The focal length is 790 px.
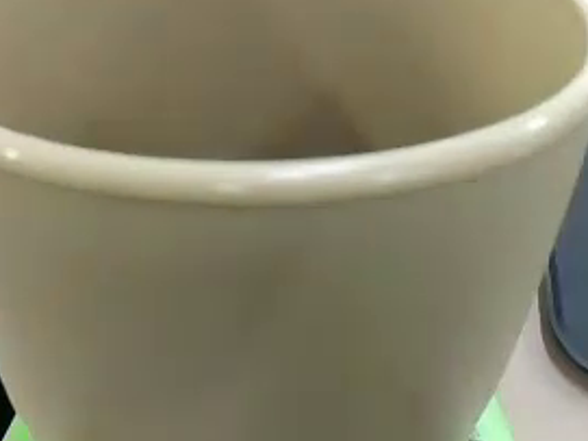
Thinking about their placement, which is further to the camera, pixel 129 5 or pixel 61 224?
pixel 129 5

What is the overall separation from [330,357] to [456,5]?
59mm

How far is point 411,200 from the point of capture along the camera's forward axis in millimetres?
60

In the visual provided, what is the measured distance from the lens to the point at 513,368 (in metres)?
0.461

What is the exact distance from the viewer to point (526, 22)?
9.5 cm

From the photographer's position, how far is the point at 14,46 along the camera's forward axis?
0.322 feet

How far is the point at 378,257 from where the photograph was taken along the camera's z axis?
63 mm

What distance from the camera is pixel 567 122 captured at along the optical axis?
2.58 inches

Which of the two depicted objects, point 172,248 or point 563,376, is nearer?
point 172,248

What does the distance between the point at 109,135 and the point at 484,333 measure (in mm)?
67

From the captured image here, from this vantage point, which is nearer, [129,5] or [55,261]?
[55,261]

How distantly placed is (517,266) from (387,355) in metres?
0.015

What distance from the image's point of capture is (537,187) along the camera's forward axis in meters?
0.067

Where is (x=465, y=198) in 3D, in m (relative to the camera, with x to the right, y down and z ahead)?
(0.014, -0.002, 0.062)

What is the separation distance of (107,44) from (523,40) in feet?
0.194

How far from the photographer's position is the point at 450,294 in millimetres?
69

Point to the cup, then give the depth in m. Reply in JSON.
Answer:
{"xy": [246, 250], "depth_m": 0.060}

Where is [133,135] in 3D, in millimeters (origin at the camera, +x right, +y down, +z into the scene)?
(-25, -13, 121)
